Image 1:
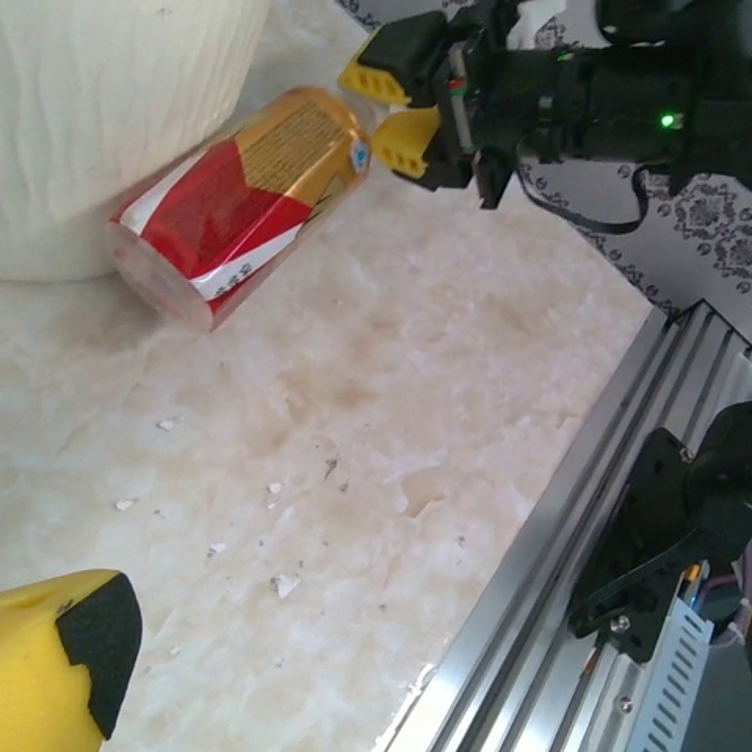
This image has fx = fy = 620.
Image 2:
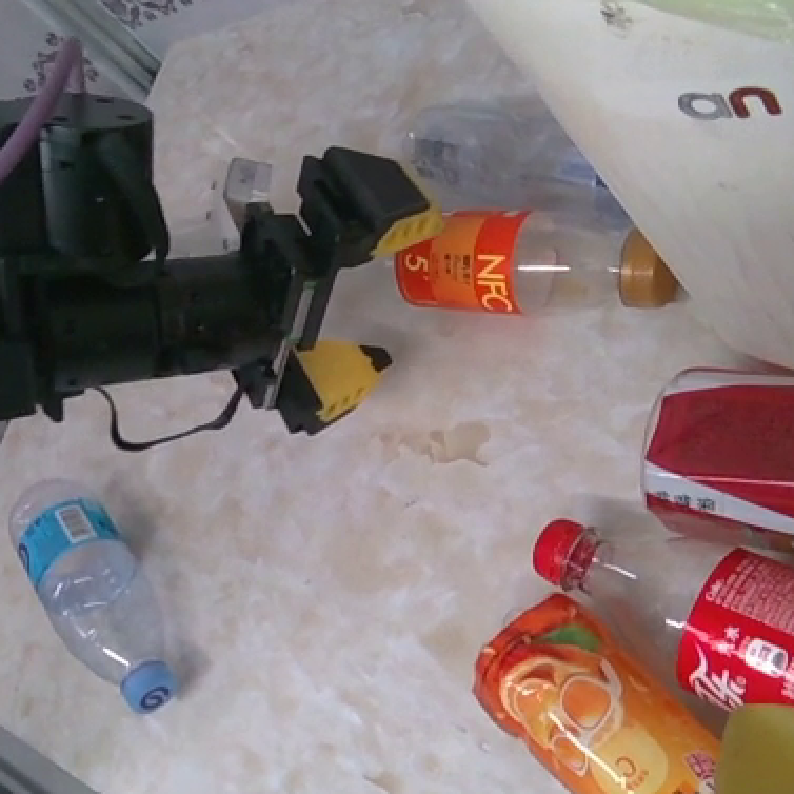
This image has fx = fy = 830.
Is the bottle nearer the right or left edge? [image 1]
left
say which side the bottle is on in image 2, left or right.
left
